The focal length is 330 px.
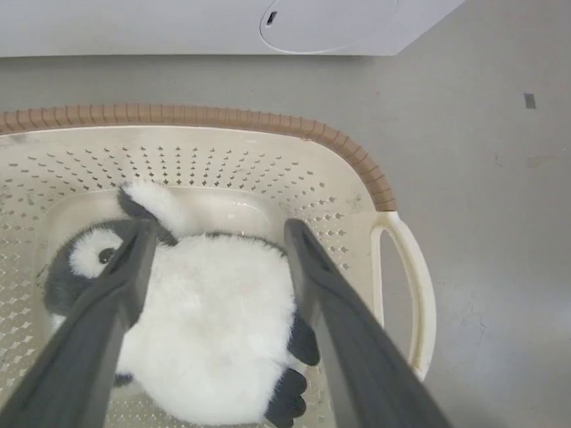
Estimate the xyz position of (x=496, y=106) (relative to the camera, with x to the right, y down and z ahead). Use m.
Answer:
(0.264, -0.137, 0.451)

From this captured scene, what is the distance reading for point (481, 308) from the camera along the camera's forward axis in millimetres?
417

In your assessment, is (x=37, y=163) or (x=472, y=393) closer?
(x=37, y=163)

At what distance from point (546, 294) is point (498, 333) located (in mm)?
85

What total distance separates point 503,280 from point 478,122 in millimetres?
194

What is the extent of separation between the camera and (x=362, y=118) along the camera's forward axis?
39.5cm

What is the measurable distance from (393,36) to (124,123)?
27.1 centimetres

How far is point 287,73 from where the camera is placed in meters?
0.371

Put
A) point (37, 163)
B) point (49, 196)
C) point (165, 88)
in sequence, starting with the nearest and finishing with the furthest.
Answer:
point (37, 163) < point (49, 196) < point (165, 88)

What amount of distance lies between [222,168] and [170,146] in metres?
0.054

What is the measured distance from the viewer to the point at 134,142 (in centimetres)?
20.0

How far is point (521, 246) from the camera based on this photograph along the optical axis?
17.37 inches

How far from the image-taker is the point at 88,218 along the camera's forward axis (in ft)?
0.963

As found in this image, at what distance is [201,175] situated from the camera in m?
0.273

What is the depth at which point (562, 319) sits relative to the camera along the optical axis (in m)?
0.447

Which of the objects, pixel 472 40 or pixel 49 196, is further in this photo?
pixel 472 40

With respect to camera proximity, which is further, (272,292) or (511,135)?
(511,135)

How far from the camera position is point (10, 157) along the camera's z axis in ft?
0.598

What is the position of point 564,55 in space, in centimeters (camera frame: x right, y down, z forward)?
(38.3, -21.8, 49.3)

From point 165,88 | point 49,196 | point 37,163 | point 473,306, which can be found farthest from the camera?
point 473,306

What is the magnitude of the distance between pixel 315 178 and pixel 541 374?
1.323ft

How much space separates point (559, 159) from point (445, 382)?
323 millimetres

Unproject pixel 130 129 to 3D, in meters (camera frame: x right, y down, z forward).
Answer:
(-0.094, -0.051, 0.183)
